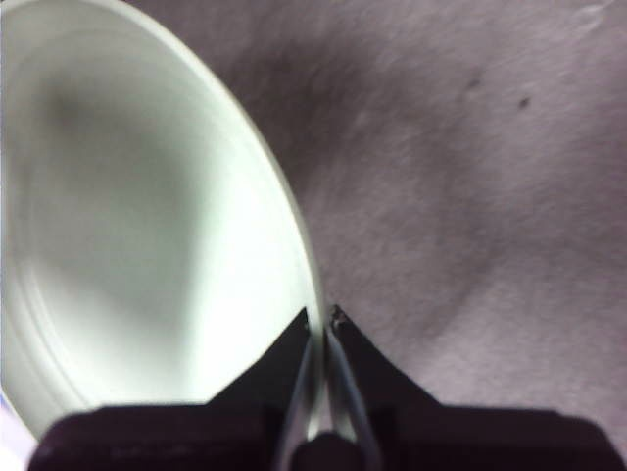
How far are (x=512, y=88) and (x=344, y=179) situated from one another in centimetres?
8.8

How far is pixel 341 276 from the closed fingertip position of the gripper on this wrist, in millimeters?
91

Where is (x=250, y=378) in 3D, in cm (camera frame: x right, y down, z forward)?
(-1.4, 2.9, 8.9)

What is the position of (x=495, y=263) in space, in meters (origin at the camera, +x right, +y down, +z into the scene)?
(0.080, 0.014, 0.204)

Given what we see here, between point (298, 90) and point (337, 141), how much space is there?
0.036 meters

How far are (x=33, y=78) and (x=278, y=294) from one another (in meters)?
0.123

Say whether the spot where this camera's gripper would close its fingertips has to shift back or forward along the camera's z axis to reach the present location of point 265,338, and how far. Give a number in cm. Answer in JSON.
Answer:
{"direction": "forward", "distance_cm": 1.9}

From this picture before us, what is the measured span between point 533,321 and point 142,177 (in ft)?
0.584

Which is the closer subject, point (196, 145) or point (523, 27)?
point (196, 145)

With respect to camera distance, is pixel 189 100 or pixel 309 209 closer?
pixel 189 100

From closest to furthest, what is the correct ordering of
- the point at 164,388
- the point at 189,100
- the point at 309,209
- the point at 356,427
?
the point at 356,427 → the point at 189,100 → the point at 164,388 → the point at 309,209

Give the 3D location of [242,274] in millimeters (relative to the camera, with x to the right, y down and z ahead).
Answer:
(-28, 14, 157)

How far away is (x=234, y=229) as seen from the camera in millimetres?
155

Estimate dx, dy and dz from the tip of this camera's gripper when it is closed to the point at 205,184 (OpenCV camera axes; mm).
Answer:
(-41, -43, 24)

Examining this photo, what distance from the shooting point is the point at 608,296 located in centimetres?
19.1

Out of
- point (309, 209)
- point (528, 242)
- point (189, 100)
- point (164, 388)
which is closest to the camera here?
point (189, 100)

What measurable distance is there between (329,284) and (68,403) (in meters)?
0.129

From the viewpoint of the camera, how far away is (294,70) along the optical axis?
0.234m

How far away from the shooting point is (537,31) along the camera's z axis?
0.662 ft

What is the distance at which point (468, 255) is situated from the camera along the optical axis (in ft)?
0.681

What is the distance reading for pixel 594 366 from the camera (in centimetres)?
19.1

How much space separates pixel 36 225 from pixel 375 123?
0.162m

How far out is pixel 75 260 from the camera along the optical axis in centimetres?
19.2

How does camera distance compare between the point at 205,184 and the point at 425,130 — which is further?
the point at 425,130

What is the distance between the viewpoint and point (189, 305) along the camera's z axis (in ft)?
0.576

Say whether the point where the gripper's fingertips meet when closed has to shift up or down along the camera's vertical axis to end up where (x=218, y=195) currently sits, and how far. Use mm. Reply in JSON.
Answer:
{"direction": "up", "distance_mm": 39}

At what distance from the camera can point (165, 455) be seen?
2.10 inches
